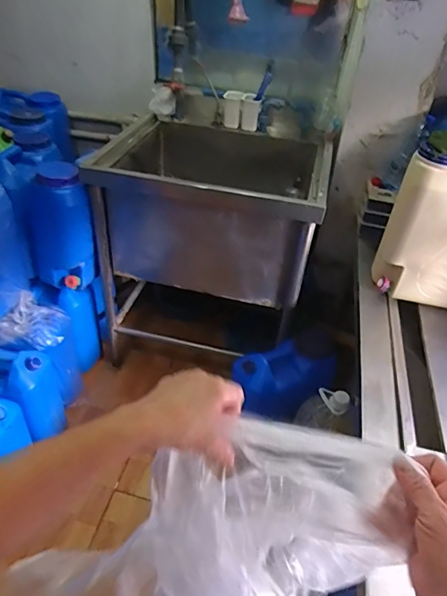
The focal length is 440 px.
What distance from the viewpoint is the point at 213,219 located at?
1443 millimetres

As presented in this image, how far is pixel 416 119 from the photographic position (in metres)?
1.496

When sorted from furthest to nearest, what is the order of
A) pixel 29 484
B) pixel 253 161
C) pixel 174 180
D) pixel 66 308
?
pixel 253 161, pixel 66 308, pixel 174 180, pixel 29 484

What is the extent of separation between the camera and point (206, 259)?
155.2 centimetres

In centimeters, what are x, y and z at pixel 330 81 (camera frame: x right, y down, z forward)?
(43.9, -88.5, 181.2)

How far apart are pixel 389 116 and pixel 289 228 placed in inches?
22.69

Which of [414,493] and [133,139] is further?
[133,139]

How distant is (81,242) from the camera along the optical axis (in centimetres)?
149.1

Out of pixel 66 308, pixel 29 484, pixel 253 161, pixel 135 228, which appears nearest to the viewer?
pixel 29 484

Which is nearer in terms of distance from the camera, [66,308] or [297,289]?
[297,289]

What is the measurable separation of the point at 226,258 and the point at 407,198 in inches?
23.94

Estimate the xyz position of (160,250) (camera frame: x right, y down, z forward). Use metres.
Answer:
(-0.224, -0.169, 1.563)

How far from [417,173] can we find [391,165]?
1.663ft

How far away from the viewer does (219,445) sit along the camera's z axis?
456mm

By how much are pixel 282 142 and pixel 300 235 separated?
2.022ft

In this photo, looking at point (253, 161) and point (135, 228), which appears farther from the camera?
point (253, 161)

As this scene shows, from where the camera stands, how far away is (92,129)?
2248mm

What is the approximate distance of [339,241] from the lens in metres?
1.844

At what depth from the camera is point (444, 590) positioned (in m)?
0.337

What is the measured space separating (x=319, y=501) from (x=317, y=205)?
37.08 inches

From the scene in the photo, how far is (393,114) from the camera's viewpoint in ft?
4.933

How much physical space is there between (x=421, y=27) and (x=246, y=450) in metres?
1.441

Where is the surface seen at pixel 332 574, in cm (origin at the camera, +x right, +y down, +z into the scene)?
(11.7, 29.7, 47.6)
